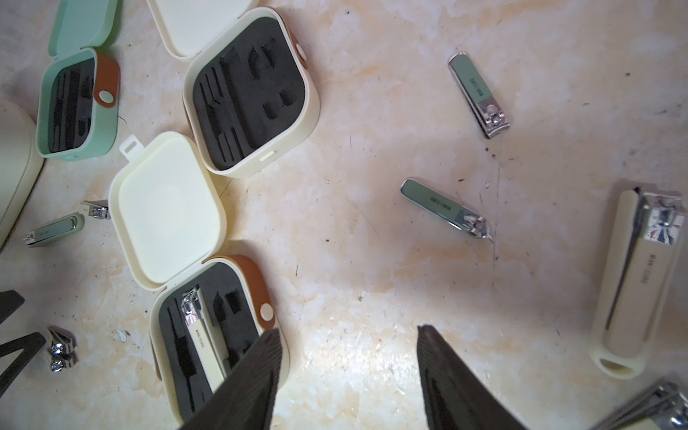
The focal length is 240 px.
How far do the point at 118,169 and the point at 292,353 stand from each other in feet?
0.884

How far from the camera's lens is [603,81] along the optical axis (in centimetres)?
13.8

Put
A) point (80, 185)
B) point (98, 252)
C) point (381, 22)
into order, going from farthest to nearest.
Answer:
point (80, 185) > point (98, 252) > point (381, 22)

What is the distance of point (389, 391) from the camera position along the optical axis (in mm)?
158

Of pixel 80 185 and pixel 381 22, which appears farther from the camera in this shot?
pixel 80 185

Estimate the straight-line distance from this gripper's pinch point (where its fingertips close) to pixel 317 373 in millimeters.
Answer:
100

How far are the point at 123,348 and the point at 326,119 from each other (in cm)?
28.6

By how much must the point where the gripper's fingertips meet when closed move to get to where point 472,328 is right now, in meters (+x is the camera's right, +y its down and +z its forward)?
(0.078, 0.015, 0.052)

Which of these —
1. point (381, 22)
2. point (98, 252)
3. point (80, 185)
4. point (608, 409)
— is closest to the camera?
point (608, 409)

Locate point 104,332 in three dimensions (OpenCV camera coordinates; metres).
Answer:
(-0.248, 0.116, 0.249)

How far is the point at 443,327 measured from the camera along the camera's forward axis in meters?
0.152

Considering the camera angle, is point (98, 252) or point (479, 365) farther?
point (98, 252)

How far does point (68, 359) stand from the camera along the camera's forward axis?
25.8cm

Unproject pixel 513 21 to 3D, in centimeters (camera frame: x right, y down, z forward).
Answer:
(11.0, -11.5, 15.6)

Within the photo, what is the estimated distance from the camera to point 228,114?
0.694ft

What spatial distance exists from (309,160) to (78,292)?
1.005 ft

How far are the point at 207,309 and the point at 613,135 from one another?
0.956ft

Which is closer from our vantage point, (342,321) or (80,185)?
(342,321)

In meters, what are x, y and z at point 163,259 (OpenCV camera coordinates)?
(-0.159, 0.039, 0.211)

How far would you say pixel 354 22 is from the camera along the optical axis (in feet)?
0.630

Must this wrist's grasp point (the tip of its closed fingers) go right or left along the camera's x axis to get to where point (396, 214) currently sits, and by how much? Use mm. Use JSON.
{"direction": "right", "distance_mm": 36}

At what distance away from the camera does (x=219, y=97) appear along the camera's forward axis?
0.697ft

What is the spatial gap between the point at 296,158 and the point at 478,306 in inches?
6.33

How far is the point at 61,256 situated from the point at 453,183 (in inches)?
17.01

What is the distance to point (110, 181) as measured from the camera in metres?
0.270

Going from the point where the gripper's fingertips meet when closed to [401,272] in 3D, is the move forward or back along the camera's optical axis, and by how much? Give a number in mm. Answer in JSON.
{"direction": "forward", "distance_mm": 68}

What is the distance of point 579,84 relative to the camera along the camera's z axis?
0.463 ft
